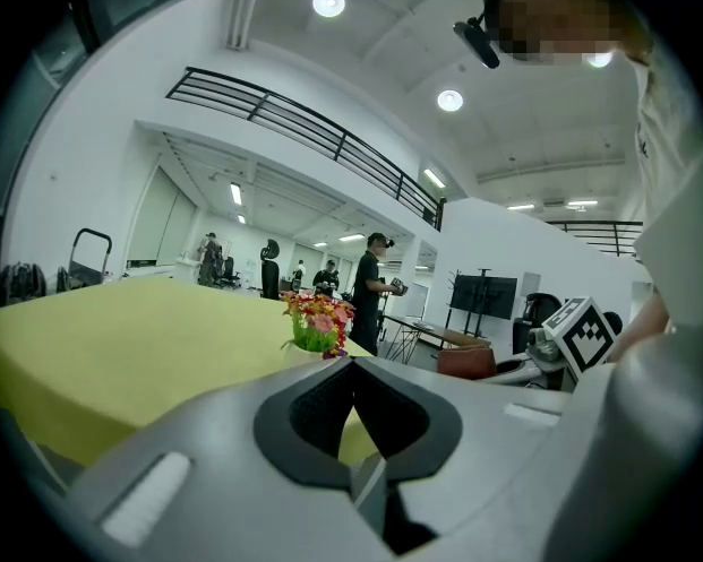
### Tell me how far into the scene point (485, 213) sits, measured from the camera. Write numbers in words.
ten feet

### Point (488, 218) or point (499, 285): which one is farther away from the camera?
point (488, 218)

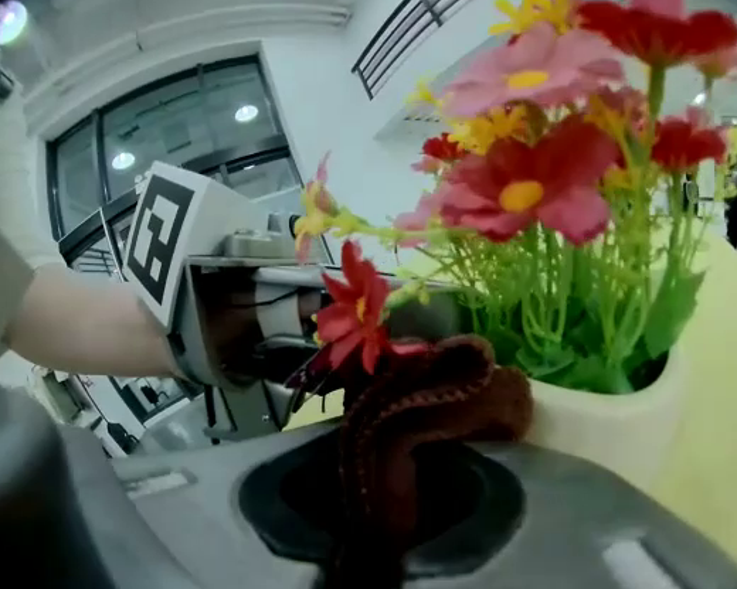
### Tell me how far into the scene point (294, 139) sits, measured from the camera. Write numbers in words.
eight feet

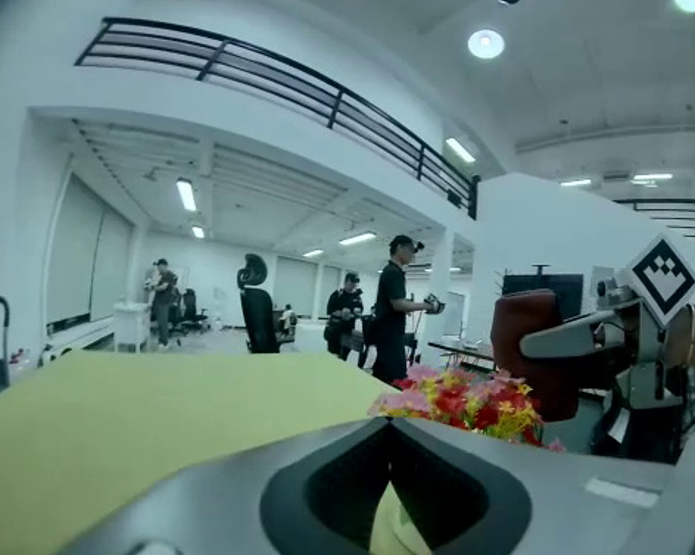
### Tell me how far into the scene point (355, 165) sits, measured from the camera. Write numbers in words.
eight feet

